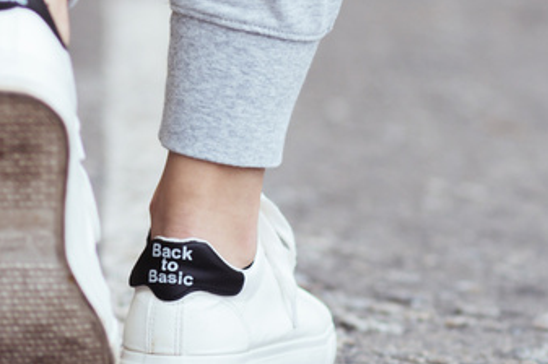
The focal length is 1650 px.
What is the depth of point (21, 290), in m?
0.924
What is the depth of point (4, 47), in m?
0.910
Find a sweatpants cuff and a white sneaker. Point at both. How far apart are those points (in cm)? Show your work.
Sweatpants cuff: at (231, 93), depth ~ 103.8 cm
White sneaker: at (15, 225), depth ~ 92.2 cm
Offset across the image ~ 15.0 cm
Depth offset = 103.8 - 92.2 = 11.6 cm
Straight-line distance = sqrt(offset across the image**2 + depth offset**2) = sqrt(15.0**2 + 11.6**2) = 19.0 cm
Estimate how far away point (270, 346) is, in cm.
111.9
